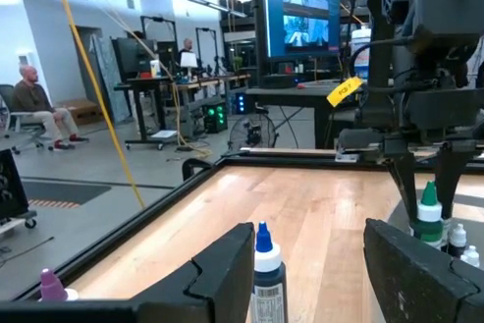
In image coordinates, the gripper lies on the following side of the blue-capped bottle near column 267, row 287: right.
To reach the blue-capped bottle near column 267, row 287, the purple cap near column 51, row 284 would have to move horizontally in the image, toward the right.
